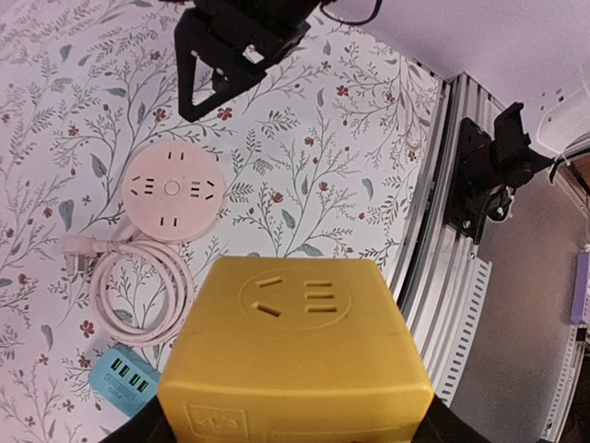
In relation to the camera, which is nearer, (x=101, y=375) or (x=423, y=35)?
(x=101, y=375)

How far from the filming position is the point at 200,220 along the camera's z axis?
0.286 m

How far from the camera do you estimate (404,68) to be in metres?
0.446

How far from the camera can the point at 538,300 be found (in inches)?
16.94

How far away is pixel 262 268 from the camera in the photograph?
0.100 m

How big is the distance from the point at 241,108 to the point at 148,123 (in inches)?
4.27

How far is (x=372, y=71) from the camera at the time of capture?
423mm

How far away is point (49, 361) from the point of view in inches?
9.24

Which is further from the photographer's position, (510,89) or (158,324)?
(510,89)

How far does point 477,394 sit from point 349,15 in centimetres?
62.2

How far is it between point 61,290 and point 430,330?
16.92 inches

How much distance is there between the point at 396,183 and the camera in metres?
0.389

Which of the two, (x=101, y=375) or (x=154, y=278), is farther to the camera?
(x=154, y=278)

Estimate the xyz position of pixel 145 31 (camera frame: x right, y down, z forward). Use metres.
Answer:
(-0.197, -0.246, 0.339)

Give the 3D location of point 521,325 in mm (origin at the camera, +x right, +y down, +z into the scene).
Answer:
(379, 180, 406)

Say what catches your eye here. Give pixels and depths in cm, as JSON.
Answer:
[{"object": "metal rail", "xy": [442, 278], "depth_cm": 37.9}, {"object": "cube", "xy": [295, 351], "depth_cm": 6.4}, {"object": "hub", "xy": [172, 189], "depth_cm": 28.4}]

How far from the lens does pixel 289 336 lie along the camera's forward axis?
0.069 meters

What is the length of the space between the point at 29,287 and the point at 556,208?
87.4cm
